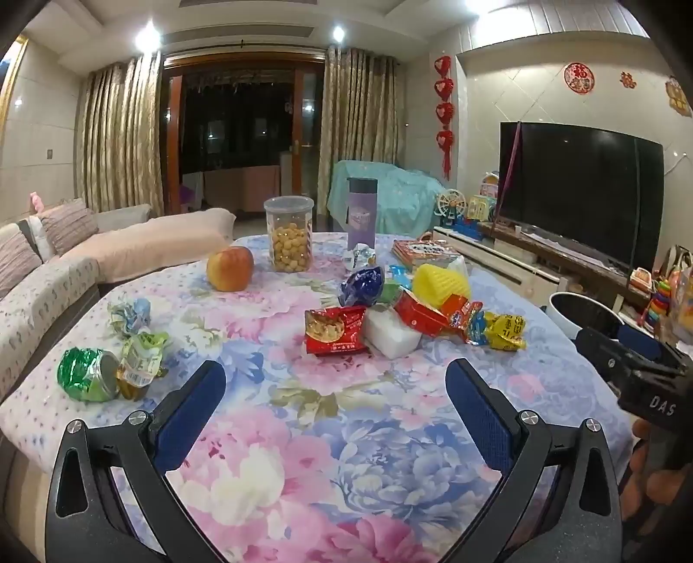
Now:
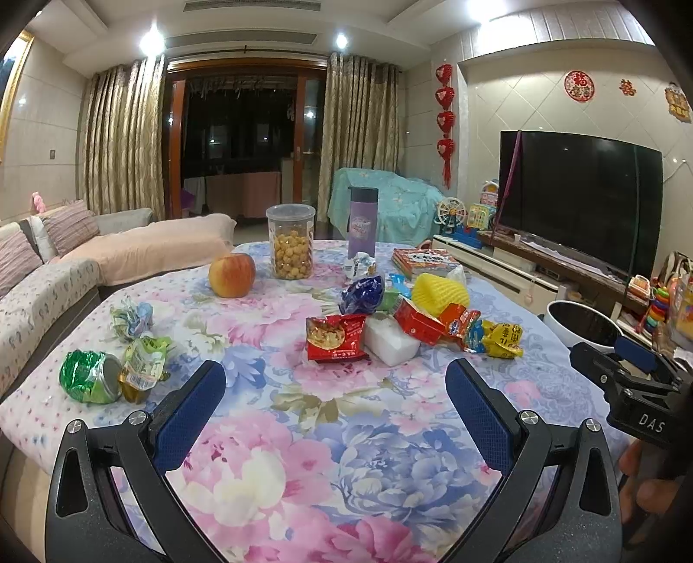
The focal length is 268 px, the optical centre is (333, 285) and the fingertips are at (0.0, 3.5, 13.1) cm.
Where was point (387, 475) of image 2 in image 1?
[388, 472]
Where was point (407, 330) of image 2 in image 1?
[408, 322]
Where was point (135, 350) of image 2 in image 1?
[132, 347]
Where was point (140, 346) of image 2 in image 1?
[137, 342]
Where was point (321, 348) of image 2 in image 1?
[320, 341]
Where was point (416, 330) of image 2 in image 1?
[416, 322]
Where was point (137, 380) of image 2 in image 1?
[133, 376]
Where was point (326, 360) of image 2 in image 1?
[325, 354]
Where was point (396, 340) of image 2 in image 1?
[397, 333]
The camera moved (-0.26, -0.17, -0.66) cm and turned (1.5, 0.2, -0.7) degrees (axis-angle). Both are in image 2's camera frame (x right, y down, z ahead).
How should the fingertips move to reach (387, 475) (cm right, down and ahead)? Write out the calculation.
In image 1: (388, 472)
Lens distortion: too large to triangulate
Depth ≈ 17.1 cm
Right of the camera ≈ 4.4 cm
Down from the camera ≈ 15.2 cm
Offset = (right, down, depth) − fingertips = (4.4, 15.2, 17.1) − (0.0, 3.5, 13.1) = (4.4, 11.7, 4.0) cm
Between the fingers? no
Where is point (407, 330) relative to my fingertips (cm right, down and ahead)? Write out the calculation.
In image 1: (408, 322)
Lens distortion: small
Corrected for the turn = (408, 322) rotated by (-1.5, -0.2, 0.7) degrees = (407, 330)
Parallax in x = 407 − 407 = 0 px, too small to triangulate
Depth ≈ 31.0 cm
Right of the camera ≈ 8.9 cm
Down from the camera ≈ 5.4 cm
Offset = (right, down, depth) − fingertips = (8.9, 5.4, 31.0) − (0.0, 3.5, 13.1) = (8.9, 1.9, 17.9) cm
Between the fingers? no
